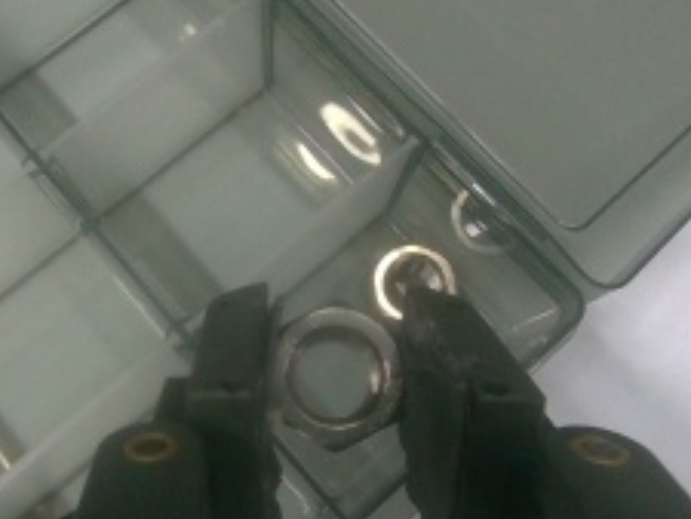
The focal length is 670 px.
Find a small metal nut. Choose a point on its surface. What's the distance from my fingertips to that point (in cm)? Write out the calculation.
Where the fingertips would meet: at (322, 345), depth ≈ 11.2 cm
Small metal nut: at (336, 434), depth ≈ 9.3 cm
Forward = object depth − fingertip depth = 9.3 − 11.2 = -1.9 cm
Right of the fingertips ≈ 0.0 cm
Down from the fingertips ≈ 1.1 cm
Straight-line distance = √(forward² + right² + down²) = √((-1.9)² + 0.0² + 1.1²) = 2.2 cm
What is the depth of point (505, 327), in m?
0.169
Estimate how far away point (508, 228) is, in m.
0.138
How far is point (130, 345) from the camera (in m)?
0.170
